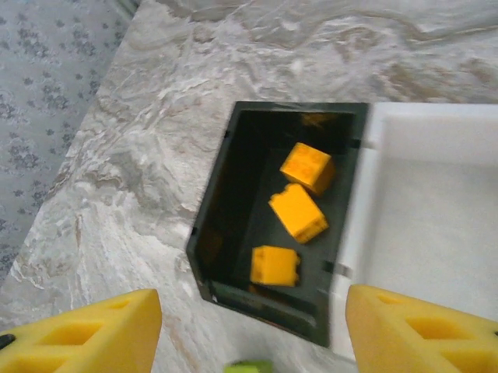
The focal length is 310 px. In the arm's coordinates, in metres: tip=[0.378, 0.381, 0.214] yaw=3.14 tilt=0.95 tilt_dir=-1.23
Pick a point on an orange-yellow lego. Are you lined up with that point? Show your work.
Orange-yellow lego: at (274, 263)
Going straight down, the gripper lands at: (335, 312)
Error right in the picture ~ -0.055 m
Error up in the picture ~ 0.042 m
Picture right, in the arm's axes = (cos(yaw), sin(yaw)) = (cos(3.14), sin(3.14)) = (-1.000, 0.002)
Picture up, in the arm's axes = (-sin(yaw), cos(yaw)) = (-0.002, -1.000)
Move = error right * picture right + error up * picture up = -0.055 * (-1.000, 0.002) + 0.042 * (-0.002, -1.000) = (0.055, -0.042) m
New position = tip + move = (0.378, 0.381) + (0.055, -0.042) = (0.433, 0.339) m
Length of the move = sqrt(0.055**2 + (-0.042)**2) = 0.069 m
Lined up (within 0.02 m)? 0.069 >= 0.02, so no
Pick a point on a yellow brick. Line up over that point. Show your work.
Yellow brick: at (294, 207)
Going straight down, the gripper lands at: (335, 312)
Error right in the picture ~ -0.030 m
Error up in the picture ~ 0.087 m
Picture right, in the arm's axes = (cos(yaw), sin(yaw)) = (cos(3.14), sin(3.14)) = (-1.000, 0.002)
Picture up, in the arm's axes = (-sin(yaw), cos(yaw)) = (-0.002, -1.000)
Move = error right * picture right + error up * picture up = -0.030 * (-1.000, 0.002) + 0.087 * (-0.002, -1.000) = (0.030, -0.087) m
New position = tip + move = (0.378, 0.381) + (0.030, -0.087) = (0.408, 0.294) m
Length of the move = sqrt(0.030**2 + (-0.087)**2) = 0.092 m
Lined up to begin with (within 0.02 m)? 0.092 >= 0.02, so no
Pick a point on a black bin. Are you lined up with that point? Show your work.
Black bin: at (236, 221)
Going straight down, the gripper lands at: (335, 312)
Error right in the picture ~ -0.091 m
Error up in the picture ~ 0.086 m
Picture right, in the arm's axes = (cos(yaw), sin(yaw)) = (cos(3.14), sin(3.14)) = (-1.000, 0.002)
Picture up, in the arm's axes = (-sin(yaw), cos(yaw)) = (-0.002, -1.000)
Move = error right * picture right + error up * picture up = -0.091 * (-1.000, 0.002) + 0.086 * (-0.002, -1.000) = (0.091, -0.086) m
New position = tip + move = (0.378, 0.381) + (0.091, -0.086) = (0.469, 0.295) m
Length of the move = sqrt(0.091**2 + (-0.086)**2) = 0.125 m
Lined up (within 0.02 m)? 0.125 >= 0.02, so no
